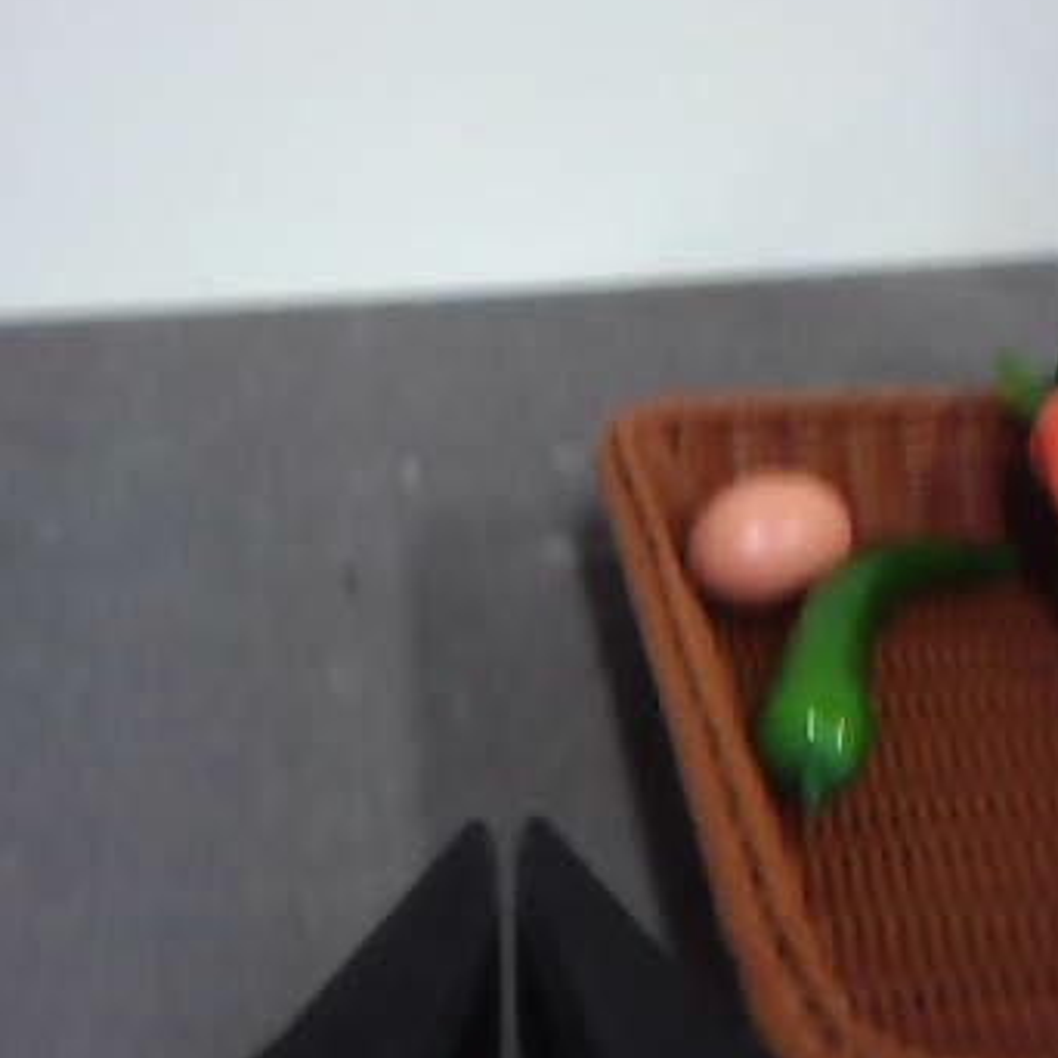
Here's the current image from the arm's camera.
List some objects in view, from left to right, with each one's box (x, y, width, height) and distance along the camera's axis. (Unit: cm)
pink egg: [687, 470, 164, 136], 45.3 cm
green chili pepper: [755, 535, 260, 272], 37.2 cm

